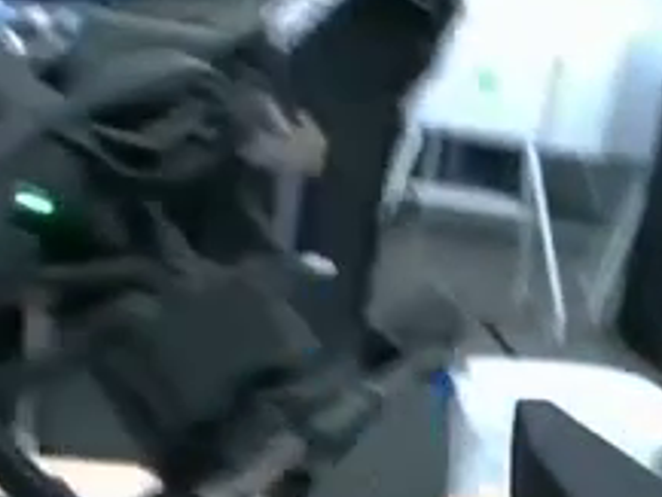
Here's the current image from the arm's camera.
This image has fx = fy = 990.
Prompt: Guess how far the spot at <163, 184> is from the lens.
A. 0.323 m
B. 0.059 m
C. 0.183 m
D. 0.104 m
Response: A

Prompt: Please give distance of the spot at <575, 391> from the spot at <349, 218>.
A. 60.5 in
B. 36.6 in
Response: A

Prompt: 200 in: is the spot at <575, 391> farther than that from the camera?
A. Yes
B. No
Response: B

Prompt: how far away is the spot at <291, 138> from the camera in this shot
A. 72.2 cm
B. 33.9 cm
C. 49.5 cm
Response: B

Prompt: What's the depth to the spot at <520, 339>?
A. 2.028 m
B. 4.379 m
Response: B

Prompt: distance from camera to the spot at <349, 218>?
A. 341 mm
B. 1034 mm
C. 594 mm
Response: C

